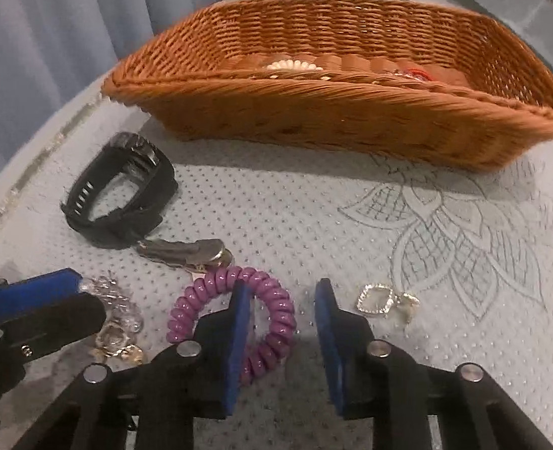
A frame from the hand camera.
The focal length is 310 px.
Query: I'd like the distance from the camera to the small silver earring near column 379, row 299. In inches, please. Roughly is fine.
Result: 5 in.
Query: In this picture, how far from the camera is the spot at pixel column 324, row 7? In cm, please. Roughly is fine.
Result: 23 cm.
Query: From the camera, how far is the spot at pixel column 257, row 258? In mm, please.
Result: 143 mm.
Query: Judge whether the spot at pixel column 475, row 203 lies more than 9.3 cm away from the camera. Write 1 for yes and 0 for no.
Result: 1
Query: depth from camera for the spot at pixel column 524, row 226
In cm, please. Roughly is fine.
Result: 13 cm.
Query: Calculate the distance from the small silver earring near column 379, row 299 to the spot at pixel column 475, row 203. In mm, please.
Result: 82 mm.
